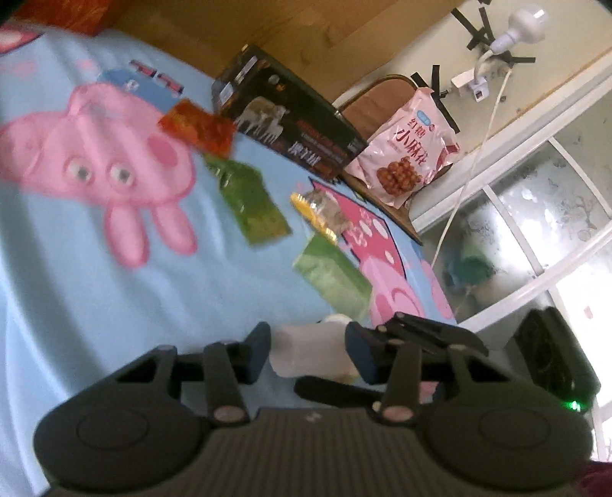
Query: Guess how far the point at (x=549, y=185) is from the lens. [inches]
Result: Close to 21.7 inches.
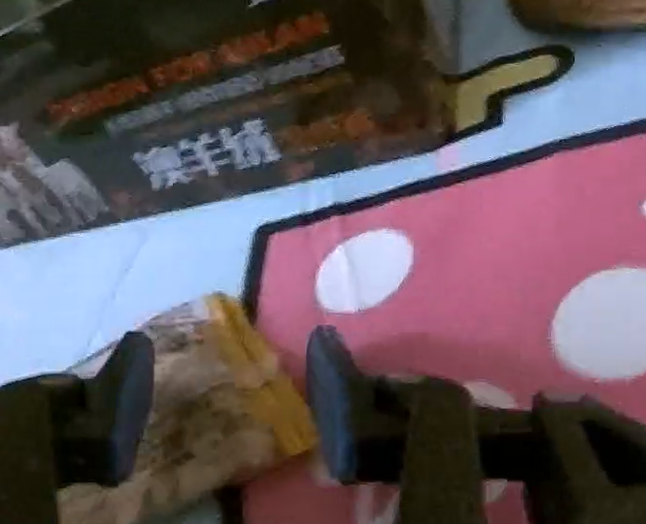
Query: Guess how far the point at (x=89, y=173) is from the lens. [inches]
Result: Close to 9.5 inches.
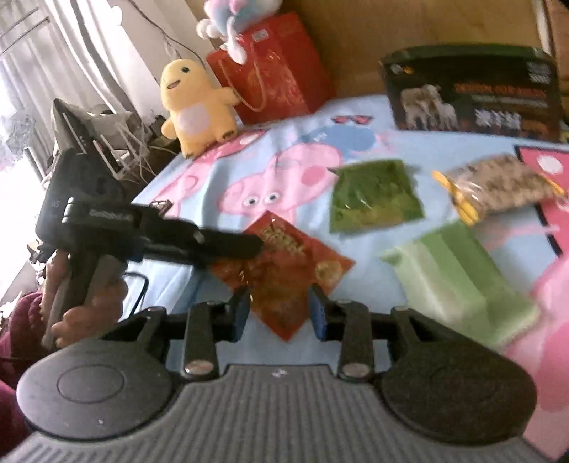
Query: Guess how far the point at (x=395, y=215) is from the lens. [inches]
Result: Close to 7.4 inches.
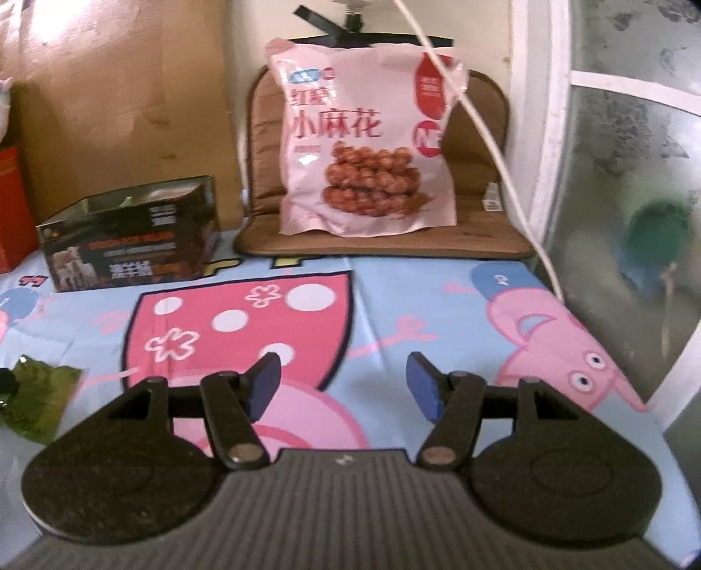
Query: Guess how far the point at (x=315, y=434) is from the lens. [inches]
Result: Close to 6.2 inches.
